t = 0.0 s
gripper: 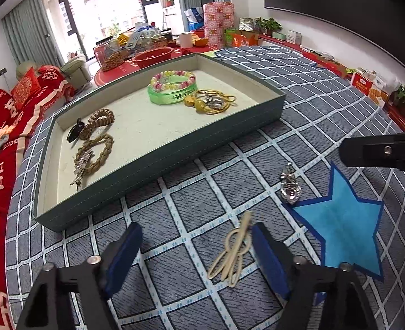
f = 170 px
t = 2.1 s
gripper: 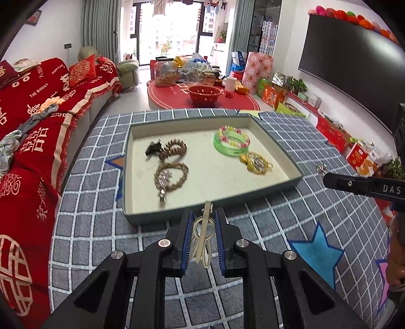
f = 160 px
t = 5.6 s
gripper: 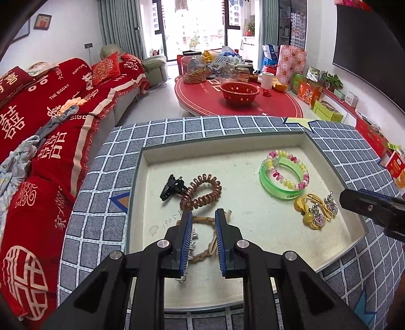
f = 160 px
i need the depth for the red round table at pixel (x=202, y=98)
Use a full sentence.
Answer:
The distance from the camera to the red round table at pixel (x=202, y=98) is 69.6 cm.
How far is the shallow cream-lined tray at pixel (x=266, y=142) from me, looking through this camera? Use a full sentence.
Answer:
The shallow cream-lined tray at pixel (x=266, y=142) lies at roughly 24.5 cm from the camera.
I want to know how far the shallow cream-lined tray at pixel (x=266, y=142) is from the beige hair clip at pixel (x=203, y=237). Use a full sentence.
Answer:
The beige hair clip at pixel (x=203, y=237) lies at a distance from the shallow cream-lined tray at pixel (x=266, y=142) of about 18.1 cm.
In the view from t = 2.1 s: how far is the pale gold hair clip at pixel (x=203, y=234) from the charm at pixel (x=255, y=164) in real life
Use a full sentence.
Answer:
Going straight from the charm at pixel (x=255, y=164) to the pale gold hair clip at pixel (x=203, y=234) covers 20.1 cm.
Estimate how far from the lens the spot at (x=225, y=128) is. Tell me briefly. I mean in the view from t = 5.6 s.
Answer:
The depth at the spot at (x=225, y=128) is 30.9 cm.
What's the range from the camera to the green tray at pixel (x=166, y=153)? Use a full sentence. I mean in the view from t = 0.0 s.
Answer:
The distance from the camera to the green tray at pixel (x=166, y=153) is 13.8 cm.
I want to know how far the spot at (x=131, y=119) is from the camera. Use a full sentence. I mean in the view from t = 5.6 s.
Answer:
From the lens, the spot at (x=131, y=119) is about 149.3 cm away.
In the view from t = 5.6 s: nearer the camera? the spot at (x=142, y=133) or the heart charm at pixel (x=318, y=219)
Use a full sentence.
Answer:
Comparing the spot at (x=142, y=133) and the heart charm at pixel (x=318, y=219), the smaller distance from the camera belongs to the heart charm at pixel (x=318, y=219).
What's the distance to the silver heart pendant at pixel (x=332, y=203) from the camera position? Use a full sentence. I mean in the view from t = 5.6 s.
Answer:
Looking through the camera, the silver heart pendant at pixel (x=332, y=203) is about 17.2 cm away.
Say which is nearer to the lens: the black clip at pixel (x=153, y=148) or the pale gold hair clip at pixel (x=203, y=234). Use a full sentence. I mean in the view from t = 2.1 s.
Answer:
For the black clip at pixel (x=153, y=148) versus the pale gold hair clip at pixel (x=203, y=234), closer to the camera is the pale gold hair clip.
